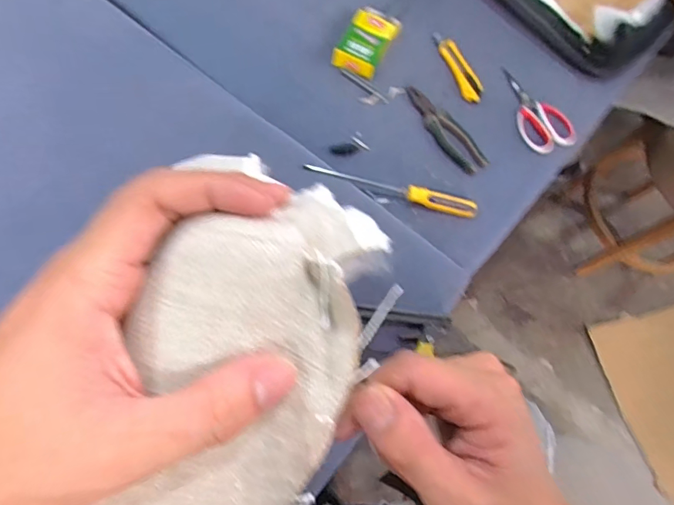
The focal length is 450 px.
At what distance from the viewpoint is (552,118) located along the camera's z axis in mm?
857

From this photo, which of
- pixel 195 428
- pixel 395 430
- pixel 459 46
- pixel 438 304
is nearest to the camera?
pixel 195 428

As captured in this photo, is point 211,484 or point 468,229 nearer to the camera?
point 211,484

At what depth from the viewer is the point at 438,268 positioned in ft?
2.281

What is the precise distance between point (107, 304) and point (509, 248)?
1.577 meters

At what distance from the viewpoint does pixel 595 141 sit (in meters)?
1.682

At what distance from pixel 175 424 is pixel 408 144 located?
72.0cm

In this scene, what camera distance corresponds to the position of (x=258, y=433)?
171mm

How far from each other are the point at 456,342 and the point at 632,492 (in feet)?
2.064

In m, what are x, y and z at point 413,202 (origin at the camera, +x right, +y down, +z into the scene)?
(0.126, -0.083, 0.748)

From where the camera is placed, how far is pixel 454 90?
868 mm

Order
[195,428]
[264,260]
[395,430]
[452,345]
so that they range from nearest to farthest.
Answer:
1. [195,428]
2. [264,260]
3. [395,430]
4. [452,345]

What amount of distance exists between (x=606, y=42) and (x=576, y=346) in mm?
971

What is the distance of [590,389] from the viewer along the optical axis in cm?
143.2

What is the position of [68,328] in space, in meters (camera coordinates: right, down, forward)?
(-0.082, 0.023, 0.139)

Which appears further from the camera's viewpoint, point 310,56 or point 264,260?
point 310,56

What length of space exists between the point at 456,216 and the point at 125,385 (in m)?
0.657

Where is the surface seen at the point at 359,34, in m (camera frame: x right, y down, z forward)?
(0.041, -0.409, 0.847)

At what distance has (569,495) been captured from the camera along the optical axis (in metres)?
0.804

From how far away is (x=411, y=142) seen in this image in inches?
31.48

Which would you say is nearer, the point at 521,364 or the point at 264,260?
the point at 264,260

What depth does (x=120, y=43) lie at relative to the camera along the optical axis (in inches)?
32.23

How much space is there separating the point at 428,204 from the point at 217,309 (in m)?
0.611
